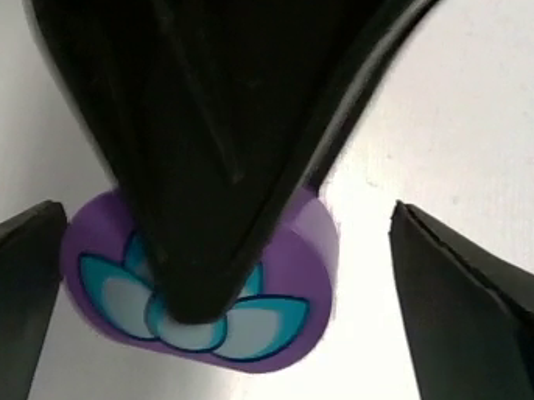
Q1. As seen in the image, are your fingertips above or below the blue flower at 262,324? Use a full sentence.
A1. The fingertips appear above the blue flower at 262,324 in the image.

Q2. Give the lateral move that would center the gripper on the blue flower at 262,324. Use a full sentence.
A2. The side offset from the fingertips to the blue flower at 262,324 works out to 0.3 inches right.

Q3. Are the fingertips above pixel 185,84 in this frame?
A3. No.

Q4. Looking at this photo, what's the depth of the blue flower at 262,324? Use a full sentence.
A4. The camera sees the blue flower at 262,324 at a depth of 5.3 inches.

